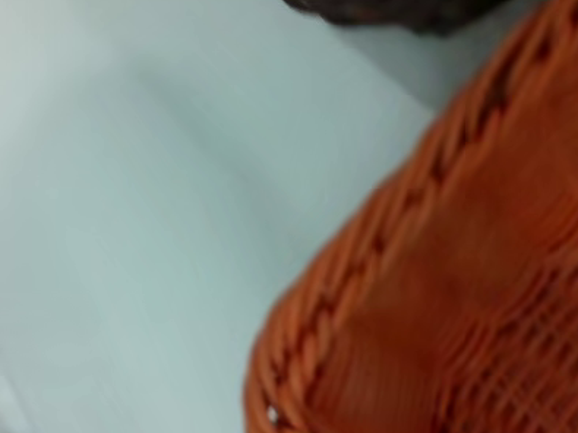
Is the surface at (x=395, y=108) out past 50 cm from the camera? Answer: No
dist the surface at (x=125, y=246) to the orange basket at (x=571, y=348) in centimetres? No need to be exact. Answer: 15
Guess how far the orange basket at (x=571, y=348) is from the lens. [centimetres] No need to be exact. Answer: 24
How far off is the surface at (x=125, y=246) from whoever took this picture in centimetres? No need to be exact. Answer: 30
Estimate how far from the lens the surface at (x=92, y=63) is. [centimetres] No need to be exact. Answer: 32
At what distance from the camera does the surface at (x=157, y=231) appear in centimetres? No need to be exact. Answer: 30
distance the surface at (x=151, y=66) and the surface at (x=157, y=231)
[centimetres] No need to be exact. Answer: 6
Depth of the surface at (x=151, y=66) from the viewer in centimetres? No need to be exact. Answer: 32
